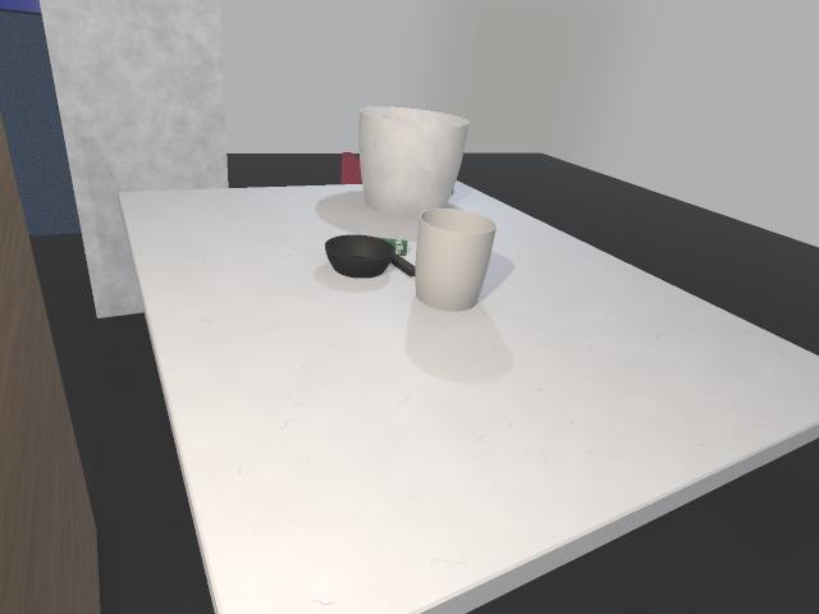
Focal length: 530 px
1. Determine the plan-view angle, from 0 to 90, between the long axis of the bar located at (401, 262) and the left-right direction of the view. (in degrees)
57
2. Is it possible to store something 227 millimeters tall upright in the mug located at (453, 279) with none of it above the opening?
No
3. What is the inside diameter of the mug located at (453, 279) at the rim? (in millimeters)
97
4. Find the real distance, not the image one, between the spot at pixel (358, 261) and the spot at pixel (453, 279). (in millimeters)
144
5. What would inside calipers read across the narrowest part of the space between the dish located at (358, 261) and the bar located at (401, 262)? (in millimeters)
11
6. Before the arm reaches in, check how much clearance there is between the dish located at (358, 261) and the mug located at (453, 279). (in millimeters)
48
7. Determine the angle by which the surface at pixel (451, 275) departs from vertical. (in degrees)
4
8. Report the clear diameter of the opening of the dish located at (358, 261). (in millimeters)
99
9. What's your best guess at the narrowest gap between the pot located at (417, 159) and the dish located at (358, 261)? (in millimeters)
212
